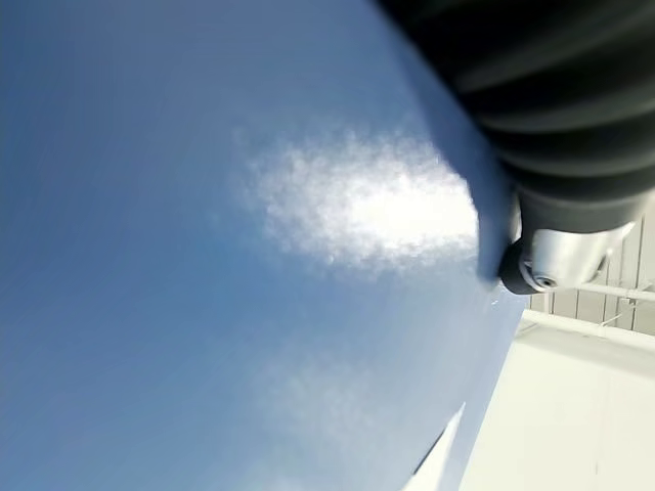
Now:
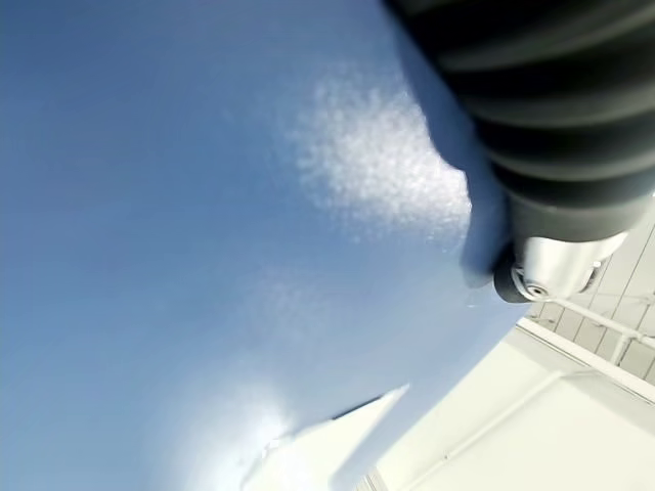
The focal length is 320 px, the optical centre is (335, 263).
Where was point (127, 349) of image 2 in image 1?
out of view
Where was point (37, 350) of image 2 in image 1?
out of view
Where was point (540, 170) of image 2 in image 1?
on the gripper
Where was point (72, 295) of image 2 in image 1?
out of view
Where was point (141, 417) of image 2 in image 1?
out of view
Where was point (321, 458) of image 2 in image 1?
out of view
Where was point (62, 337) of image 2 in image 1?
out of view
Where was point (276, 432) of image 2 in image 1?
out of view
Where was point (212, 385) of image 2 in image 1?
out of view
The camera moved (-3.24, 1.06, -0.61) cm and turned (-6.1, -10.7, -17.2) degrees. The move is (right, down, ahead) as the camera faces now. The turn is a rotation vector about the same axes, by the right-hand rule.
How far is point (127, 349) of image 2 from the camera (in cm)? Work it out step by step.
Same point in image 1: out of view, so can't triangulate
Depth ≈ 7.2 cm
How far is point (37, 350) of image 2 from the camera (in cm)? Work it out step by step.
Same point in image 1: out of view, so can't triangulate
Depth ≈ 6.2 cm
